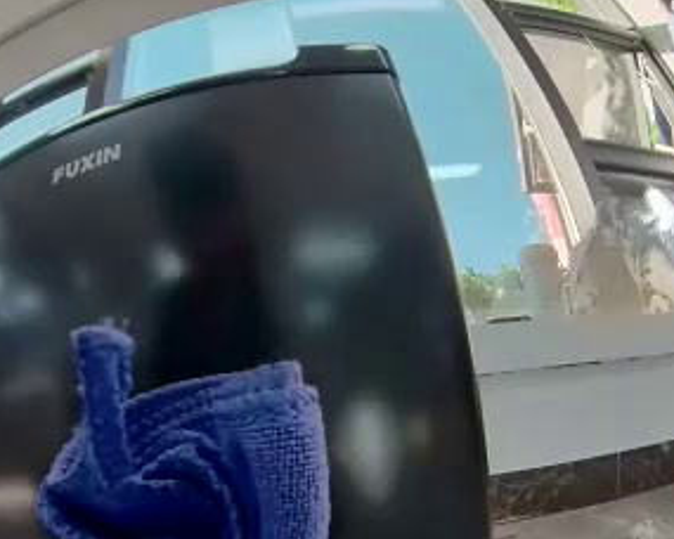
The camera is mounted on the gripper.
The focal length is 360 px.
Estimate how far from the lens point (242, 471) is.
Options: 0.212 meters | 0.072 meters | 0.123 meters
0.072 meters
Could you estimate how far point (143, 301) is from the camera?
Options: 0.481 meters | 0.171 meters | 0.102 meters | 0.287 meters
0.171 meters
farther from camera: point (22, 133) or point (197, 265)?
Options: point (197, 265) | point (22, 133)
point (22, 133)
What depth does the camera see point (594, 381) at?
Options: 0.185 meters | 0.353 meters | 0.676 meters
0.676 meters
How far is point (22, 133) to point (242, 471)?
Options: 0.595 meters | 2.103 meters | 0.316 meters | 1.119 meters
2.103 meters
